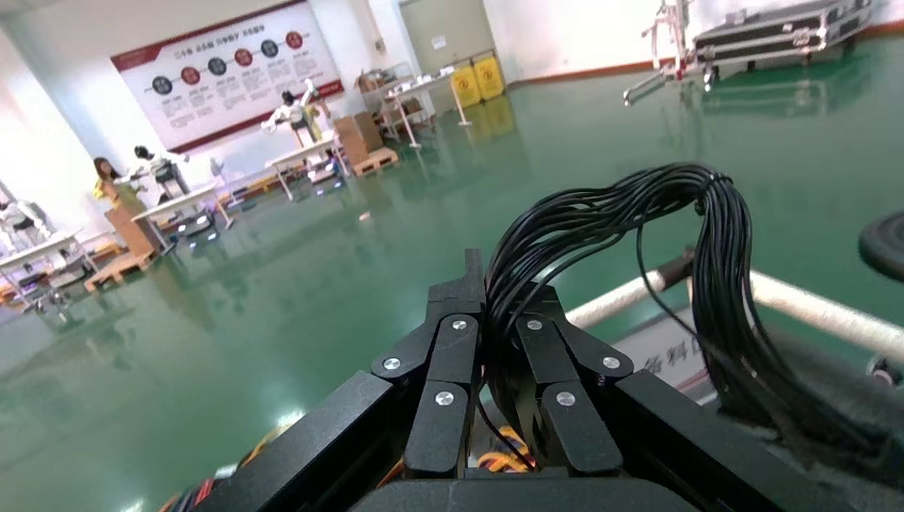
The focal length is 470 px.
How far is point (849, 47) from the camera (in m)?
5.653
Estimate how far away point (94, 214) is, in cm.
799.8
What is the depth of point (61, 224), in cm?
768.4
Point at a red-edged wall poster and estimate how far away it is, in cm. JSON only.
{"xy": [229, 68], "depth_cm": 919.6}
